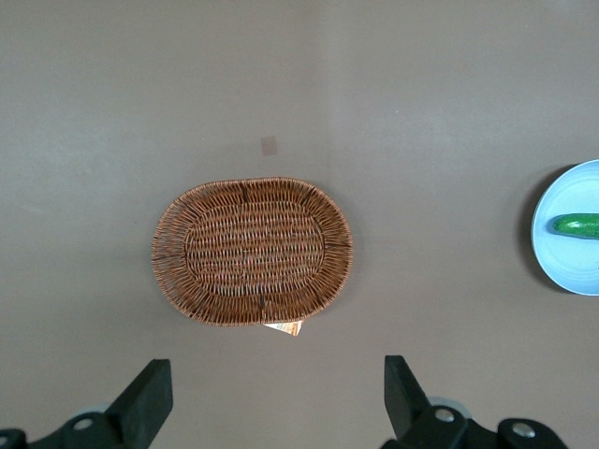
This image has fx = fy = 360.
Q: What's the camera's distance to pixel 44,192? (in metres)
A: About 0.562 m from the camera.
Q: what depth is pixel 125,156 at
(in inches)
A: Estimated at 22.0 in.
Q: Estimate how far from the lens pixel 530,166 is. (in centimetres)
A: Roughly 58.0 cm from the viewpoint.
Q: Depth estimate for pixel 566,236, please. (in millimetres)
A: The depth is 589 mm.
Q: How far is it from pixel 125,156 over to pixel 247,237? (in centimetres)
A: About 22.5 cm, straight-line.
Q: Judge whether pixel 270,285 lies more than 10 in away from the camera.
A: Yes.
